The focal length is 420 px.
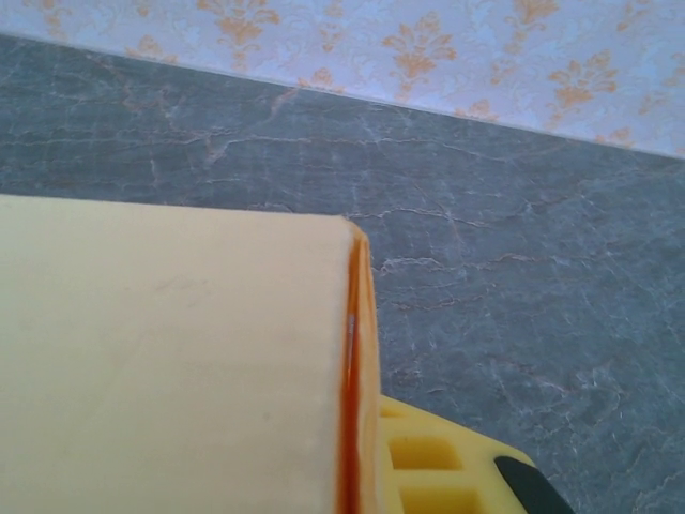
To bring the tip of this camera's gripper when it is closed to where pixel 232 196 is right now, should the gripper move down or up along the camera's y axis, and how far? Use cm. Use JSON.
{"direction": "up", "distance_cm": 7.2}

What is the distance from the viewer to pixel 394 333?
24.0cm

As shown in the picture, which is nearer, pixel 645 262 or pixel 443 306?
pixel 443 306

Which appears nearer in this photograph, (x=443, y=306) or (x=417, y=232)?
(x=443, y=306)

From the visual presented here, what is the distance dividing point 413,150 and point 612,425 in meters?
0.221

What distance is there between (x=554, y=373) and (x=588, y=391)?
0.84 inches

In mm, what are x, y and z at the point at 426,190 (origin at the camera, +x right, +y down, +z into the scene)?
(58, -46, 303)

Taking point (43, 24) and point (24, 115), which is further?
point (43, 24)

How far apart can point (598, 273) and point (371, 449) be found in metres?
0.285

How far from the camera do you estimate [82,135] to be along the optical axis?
272 mm

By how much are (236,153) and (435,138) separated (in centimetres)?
15.6

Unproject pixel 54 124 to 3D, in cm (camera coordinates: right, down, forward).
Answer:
(-19.3, -8.5, 27.3)

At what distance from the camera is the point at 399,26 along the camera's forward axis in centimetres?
31.7

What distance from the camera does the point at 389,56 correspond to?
1.110ft

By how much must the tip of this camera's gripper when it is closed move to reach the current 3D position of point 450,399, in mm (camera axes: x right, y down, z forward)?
(55, 44, 132)

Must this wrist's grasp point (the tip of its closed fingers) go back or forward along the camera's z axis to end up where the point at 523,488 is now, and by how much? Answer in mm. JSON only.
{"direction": "back", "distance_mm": 37}

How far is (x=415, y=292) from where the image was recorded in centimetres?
25.6

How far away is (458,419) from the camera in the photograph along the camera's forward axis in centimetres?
22.1

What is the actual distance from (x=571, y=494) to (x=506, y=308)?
10.3 centimetres

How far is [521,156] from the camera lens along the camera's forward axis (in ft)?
1.122

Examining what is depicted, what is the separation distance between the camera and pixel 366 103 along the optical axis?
341 mm

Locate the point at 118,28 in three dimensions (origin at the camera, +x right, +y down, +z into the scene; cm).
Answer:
(-18.0, -17.7, 32.6)

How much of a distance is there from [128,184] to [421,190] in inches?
7.64

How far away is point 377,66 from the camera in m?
0.347

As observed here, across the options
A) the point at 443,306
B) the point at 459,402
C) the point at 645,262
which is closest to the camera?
the point at 459,402

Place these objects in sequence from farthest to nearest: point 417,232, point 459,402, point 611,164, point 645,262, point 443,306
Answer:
1. point 611,164
2. point 645,262
3. point 417,232
4. point 443,306
5. point 459,402

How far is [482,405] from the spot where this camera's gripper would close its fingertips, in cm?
16.0
